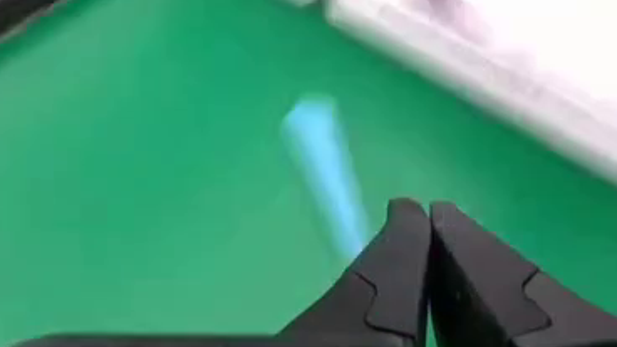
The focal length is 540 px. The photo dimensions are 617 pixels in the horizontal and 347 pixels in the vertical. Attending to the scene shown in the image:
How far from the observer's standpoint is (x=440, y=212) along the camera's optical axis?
0.100m

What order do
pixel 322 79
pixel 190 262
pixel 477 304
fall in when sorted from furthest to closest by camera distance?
pixel 322 79 → pixel 190 262 → pixel 477 304

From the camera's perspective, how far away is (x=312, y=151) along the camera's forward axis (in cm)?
25.3

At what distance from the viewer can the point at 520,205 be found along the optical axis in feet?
0.799

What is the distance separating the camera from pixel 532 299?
0.064 metres

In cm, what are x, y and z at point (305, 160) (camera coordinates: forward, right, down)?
(25.1, 0.0, -0.6)

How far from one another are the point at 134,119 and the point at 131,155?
0.019 m

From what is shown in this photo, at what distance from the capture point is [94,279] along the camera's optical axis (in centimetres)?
22.2

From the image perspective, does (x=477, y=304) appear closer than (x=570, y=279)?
Yes

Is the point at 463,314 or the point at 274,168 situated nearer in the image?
the point at 463,314

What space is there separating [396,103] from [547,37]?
9.6 centimetres

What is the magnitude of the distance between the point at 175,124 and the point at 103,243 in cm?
6.1

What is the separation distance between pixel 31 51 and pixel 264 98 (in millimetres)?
113

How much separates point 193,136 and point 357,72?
0.287ft

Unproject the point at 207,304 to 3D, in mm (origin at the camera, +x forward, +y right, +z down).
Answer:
(218, -38, 50)

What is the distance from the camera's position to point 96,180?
24.2 cm

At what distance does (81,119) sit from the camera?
256mm

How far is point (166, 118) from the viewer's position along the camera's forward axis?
0.849ft

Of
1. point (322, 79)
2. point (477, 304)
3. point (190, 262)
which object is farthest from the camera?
point (322, 79)

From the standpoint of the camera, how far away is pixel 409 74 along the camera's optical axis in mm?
278

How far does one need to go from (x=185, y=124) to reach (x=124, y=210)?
47 mm

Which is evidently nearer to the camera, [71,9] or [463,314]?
[463,314]

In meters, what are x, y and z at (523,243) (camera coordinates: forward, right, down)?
(0.234, 0.096, 0.032)
